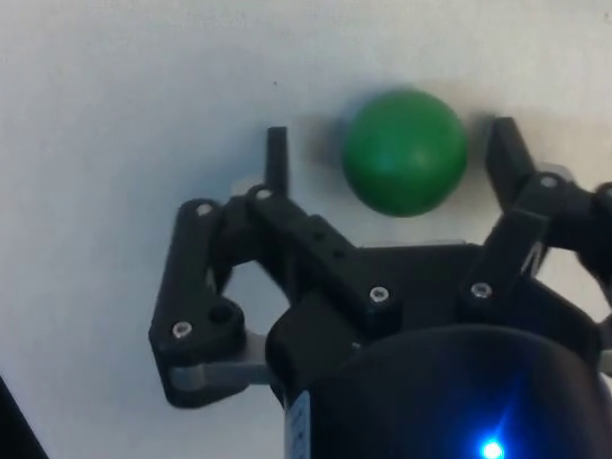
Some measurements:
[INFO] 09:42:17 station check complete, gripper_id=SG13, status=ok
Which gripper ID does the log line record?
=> The log line records the gripper ID as SG13.
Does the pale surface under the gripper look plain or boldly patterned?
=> Plain, no bold pattern
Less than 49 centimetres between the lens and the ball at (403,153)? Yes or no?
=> yes
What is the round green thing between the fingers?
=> A green ball
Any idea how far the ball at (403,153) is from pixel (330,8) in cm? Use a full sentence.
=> In the real scene, the ball at (403,153) and pixel (330,8) are separated by 5.6 centimetres, point to point.
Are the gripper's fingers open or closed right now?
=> Open
